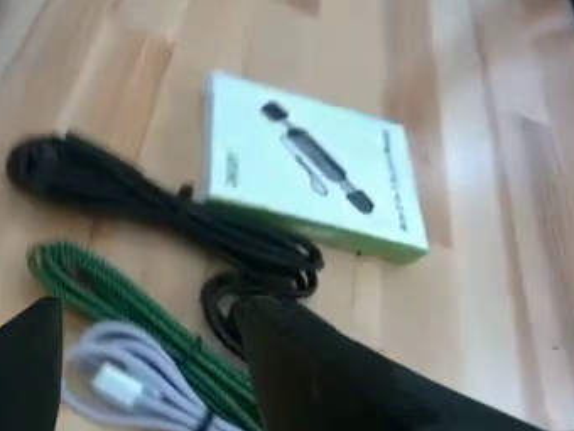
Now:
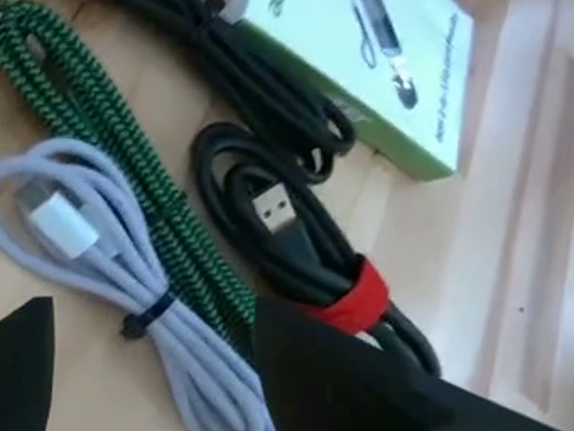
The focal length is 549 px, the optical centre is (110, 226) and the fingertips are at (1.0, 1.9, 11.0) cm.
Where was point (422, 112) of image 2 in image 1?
[382, 213]
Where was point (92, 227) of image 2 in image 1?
[137, 381]
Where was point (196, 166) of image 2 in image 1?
[206, 312]
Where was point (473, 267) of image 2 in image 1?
[487, 322]
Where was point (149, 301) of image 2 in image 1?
[195, 424]
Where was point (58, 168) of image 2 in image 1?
[103, 345]
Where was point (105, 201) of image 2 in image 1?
[142, 360]
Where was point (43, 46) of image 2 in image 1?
[73, 267]
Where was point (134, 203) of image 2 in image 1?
[164, 355]
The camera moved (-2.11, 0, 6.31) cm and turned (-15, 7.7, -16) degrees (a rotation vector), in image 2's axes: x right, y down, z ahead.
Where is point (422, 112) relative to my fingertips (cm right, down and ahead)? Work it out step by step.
In image 1: (382, 213)
Lens distortion: small
Without the rotation = (382, 213) rotated by (15, -7.7, 16) degrees = (314, 136)
Disparity in x = 314 − 422 = -108 px
Pixels from centre = 314 − 110 = 204 px
Depth = (focal length × move right − pixels from centre × move ahead) ÷ disparity = (549 × (-2.11) − 204 × 6.31) ÷ (-108) = (-1158.39 − 1287.24) ÷ (-108) = -2445.63 ÷ (-108) = 22.6 cm
Right of the camera ≈ 13.0 cm
Down from the camera ≈ -4.8 cm
Offset = (right, down, depth) − fingertips = (13.0, -4.8, 22.6) − (1.0, 1.9, 11.0) = (12.0, -6.7, 11.6) cm
Would closing now pinch that exact spot? no
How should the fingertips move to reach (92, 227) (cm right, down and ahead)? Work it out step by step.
In image 1: (137, 381)
Lens distortion: small
Without the rotation = (137, 381) rotated by (15, -7.7, 16) degrees = (41, 227)
Disparity in x = 41 − 92 = -51 px
Pixels from centre = 41 − 110 = -69 px
Depth = (focal length × move right − pixels from centre × move ahead) ÷ disparity = (549 × (-2.11) − (-69) × 6.31) ÷ (-51) = (-1158.39 − (-435.39)) ÷ (-51) = -723 ÷ (-51) = 14.2 cm
Right of the camera = (x − centre x) × depth ÷ focal length = (92 − 110) × 14.2 ÷ 549 = -0.5 cm
Down from the camera = (y − centre y) × depth ÷ focal length = (227 − 226) × 14.2 ÷ 549 = 0.0 cm
Offset = (right, down, depth) − fingertips = (-0.5, 0.0, 14.2) − (1.0, 1.9, 11.0) = (-1.5, -1.9, 3.2) cm
Would closing now pinch that exact spot? no
